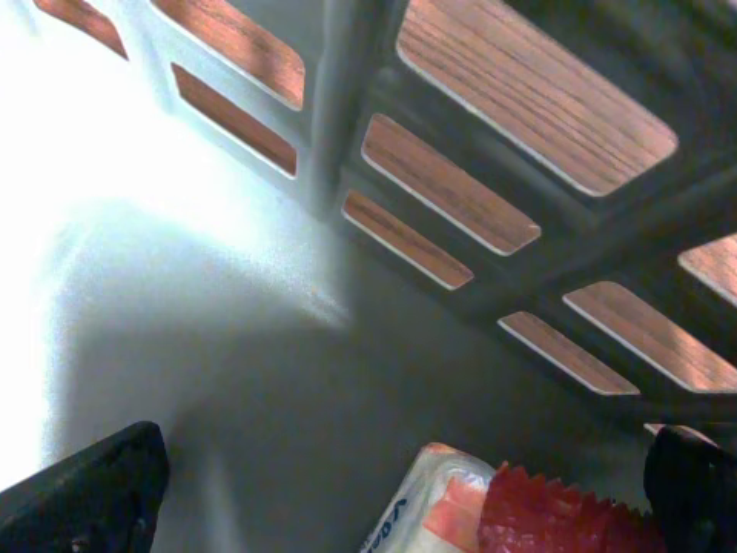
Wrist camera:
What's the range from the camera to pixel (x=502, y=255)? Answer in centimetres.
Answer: 7.3 centimetres
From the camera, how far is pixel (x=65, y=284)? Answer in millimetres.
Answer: 100 millimetres
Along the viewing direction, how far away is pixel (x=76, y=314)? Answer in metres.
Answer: 0.100 metres
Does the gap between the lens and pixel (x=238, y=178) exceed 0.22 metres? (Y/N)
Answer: N
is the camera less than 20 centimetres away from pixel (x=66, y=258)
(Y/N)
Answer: Y
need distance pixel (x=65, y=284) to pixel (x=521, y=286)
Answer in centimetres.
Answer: 8.6 centimetres
